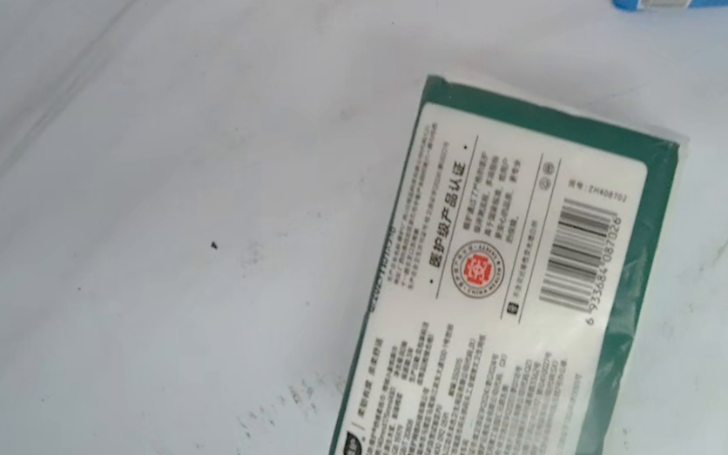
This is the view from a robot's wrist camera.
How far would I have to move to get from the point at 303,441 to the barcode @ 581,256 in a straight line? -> 0.154 m
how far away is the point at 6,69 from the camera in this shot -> 0.325 m
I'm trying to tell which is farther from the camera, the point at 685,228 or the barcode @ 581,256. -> the point at 685,228
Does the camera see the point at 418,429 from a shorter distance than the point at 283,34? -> yes
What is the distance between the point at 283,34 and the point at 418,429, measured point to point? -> 0.168 m
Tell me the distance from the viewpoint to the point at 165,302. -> 0.297 m
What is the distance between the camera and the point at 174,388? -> 0.296 m
